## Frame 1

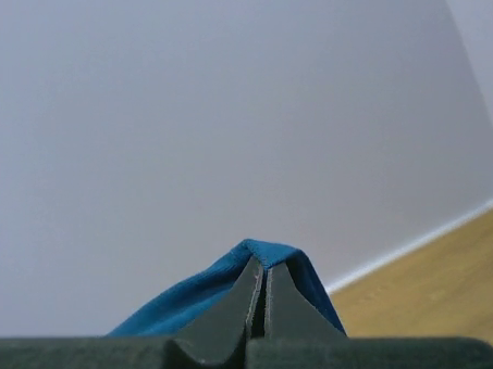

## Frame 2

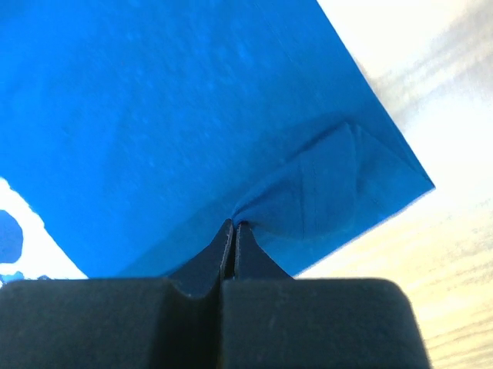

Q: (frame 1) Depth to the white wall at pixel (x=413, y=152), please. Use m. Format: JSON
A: {"value_m": 0.762}
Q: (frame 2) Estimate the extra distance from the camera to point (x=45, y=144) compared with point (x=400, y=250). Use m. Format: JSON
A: {"value_m": 0.040}
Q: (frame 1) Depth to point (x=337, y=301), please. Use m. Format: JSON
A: {"value_m": 0.868}
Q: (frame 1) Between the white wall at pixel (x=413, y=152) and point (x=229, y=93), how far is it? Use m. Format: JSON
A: {"value_m": 0.346}
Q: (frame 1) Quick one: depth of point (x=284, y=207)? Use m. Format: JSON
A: {"value_m": 0.815}
